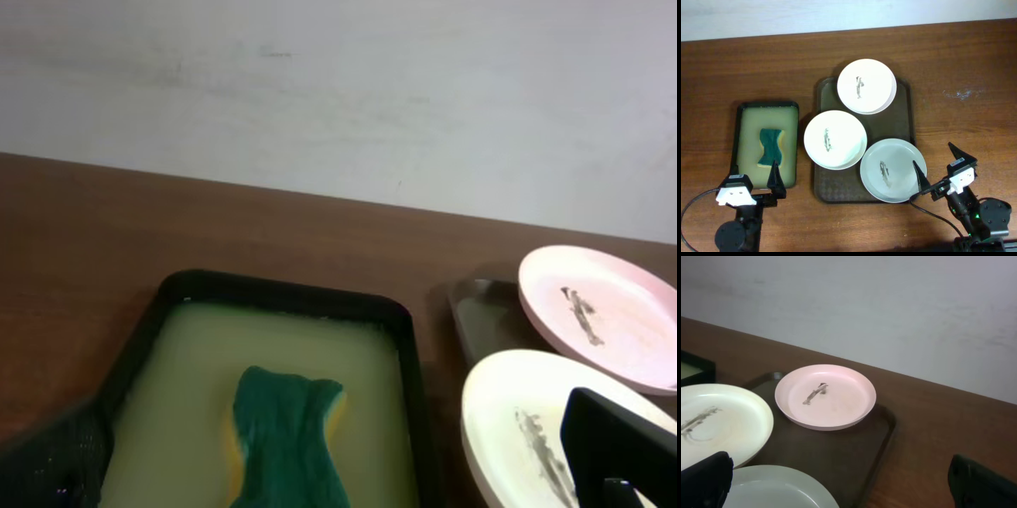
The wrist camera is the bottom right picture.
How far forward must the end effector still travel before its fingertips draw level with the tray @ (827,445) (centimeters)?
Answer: approximately 20.5 centimetres
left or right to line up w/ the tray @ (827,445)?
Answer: left
